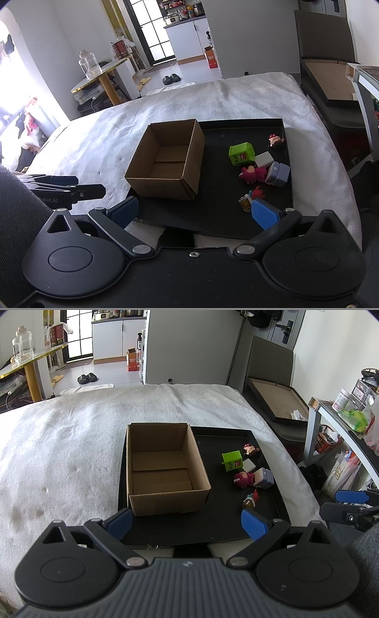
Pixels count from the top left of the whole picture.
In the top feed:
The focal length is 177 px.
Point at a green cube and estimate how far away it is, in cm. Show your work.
Position in the image: (241, 153)
Endpoints: (239, 144), (244, 164)
Size in the image = √((244 - 239)² + (164 - 144)²) = 21 px
Real size ≈ 4.8 cm
Distance from the camera = focal length · real size / size in the image = 177 · 4.8 / 21 = 40.5 cm
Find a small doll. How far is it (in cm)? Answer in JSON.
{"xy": [276, 141], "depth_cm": 40.3}
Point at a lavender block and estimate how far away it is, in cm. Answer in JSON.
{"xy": [278, 174], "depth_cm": 33.3}
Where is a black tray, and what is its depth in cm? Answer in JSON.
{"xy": [213, 213], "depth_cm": 35.9}
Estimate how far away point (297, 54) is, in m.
1.268
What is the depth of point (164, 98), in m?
0.838
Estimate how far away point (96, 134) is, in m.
0.800
